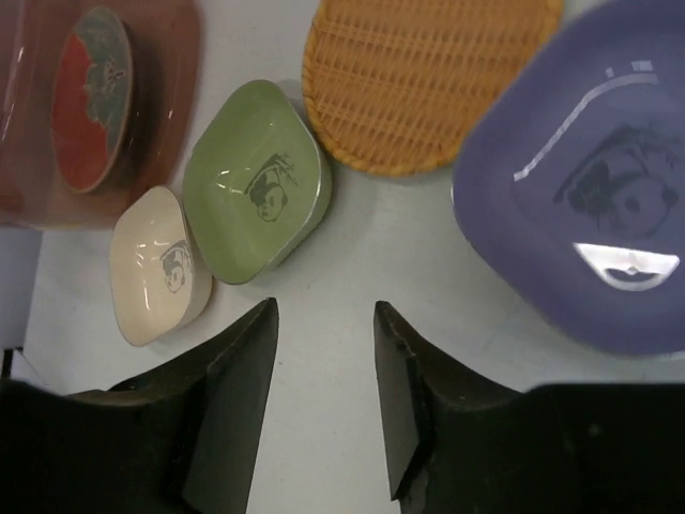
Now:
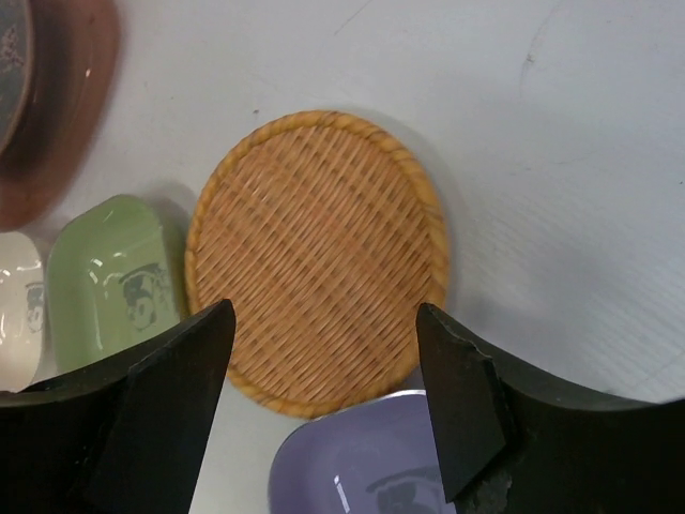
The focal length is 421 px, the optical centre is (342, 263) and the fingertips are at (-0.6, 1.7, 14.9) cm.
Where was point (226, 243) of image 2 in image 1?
[337, 78]
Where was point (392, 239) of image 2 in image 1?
out of view
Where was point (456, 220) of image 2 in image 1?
out of view
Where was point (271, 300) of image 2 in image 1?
[393, 97]
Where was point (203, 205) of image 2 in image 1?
[309, 56]
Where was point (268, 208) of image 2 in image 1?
[365, 31]
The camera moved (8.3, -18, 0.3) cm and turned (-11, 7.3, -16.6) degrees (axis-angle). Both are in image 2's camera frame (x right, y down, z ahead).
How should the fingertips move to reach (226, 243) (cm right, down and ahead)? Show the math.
Same point in image 1: (337, 78)
Lens distortion: small
With the camera's turn undone = (337, 78) rotated by (11, -7.3, 16.6) degrees = (352, -29)
Parallax in y = -29 - 243 = -272 px
Pixels from centre = -29 - 263 = -292 px
Depth = (focal length × move down - pixels from centre × move ahead) / parallax = (421 × (-18) - (-292) × 0.3) / (-272) = (-7578 - (-87.6)) / (-272) = -7490.4 / (-272) = 27.5 cm
Right of the camera = (x - centre x) × depth / focal length = (226 - 342) × 27.5 / 421 = -7.6 cm
Down from the camera = (y - centre y) × depth / focal length = (243 - 263) × 27.5 / 421 = -1.3 cm
From the fingertips = (right, down, depth) - fingertips = (-7.6, -1.3, 27.5) - (-0.6, 1.7, 14.9) = (-7.0, -3.0, 12.6) cm
Between the fingers? no
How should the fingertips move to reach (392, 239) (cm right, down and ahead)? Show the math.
Same point in image 1: out of view, so can't triangulate
Depth by eye ≈ 22.4 cm
Right of the camera = (x - centre x) × depth / focal length = (392 - 342) × 22.4 / 421 = 2.7 cm
Down from the camera = (y - centre y) × depth / focal length = (239 - 263) × 22.4 / 421 = -1.3 cm
From the fingertips = (right, down, depth) - fingertips = (2.7, -1.3, 22.4) - (-0.6, 1.7, 14.9) = (3.3, -3.0, 7.5) cm
Between the fingers? no
